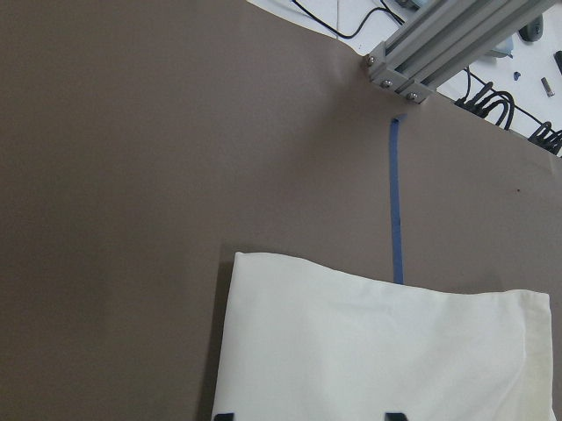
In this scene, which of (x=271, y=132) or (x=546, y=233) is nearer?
(x=271, y=132)

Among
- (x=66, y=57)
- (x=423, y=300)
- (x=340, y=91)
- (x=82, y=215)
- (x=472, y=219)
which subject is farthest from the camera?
(x=472, y=219)

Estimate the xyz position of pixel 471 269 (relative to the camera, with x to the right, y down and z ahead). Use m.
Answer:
(0.176, 0.053, 0.379)

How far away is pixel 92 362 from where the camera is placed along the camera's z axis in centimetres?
20.8

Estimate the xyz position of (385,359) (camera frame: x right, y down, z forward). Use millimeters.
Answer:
(77, 107, 299)

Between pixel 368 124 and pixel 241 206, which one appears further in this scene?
pixel 368 124

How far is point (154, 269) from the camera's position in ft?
0.782

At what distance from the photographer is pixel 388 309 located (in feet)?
1.036

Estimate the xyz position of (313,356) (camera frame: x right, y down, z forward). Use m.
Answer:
(0.021, 0.096, 0.271)

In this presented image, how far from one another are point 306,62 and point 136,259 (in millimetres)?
226

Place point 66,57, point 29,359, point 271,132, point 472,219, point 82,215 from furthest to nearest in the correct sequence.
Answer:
point 472,219
point 271,132
point 66,57
point 82,215
point 29,359

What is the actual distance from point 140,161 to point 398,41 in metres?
0.244

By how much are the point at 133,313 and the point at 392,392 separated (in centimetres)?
19.0

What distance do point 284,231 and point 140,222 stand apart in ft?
0.325

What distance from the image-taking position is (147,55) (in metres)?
0.282

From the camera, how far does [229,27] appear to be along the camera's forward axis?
0.326m

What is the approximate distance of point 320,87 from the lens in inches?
13.99

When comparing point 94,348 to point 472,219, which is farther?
point 472,219

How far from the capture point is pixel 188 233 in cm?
25.6

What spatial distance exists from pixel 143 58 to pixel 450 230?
0.299 meters

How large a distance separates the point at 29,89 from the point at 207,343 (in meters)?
0.181

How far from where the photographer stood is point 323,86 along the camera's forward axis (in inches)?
14.07

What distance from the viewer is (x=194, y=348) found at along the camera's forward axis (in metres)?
0.236
